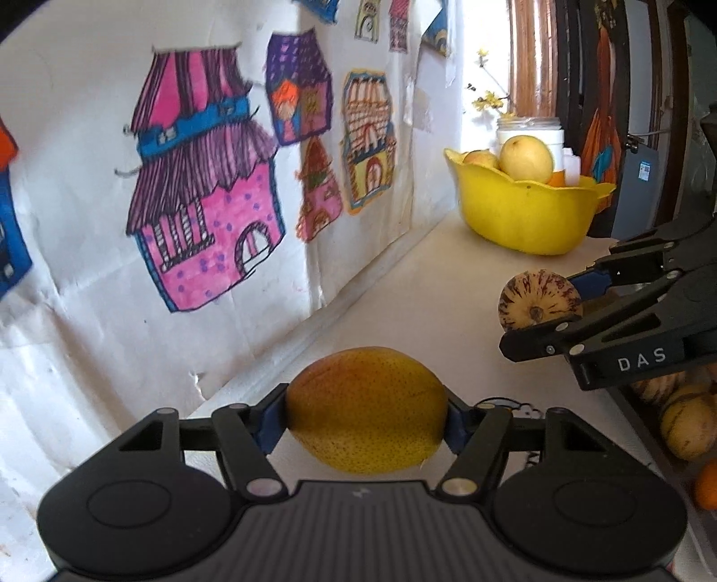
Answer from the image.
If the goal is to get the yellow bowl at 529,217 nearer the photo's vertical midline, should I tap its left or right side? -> right
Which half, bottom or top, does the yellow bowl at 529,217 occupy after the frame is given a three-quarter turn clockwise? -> top
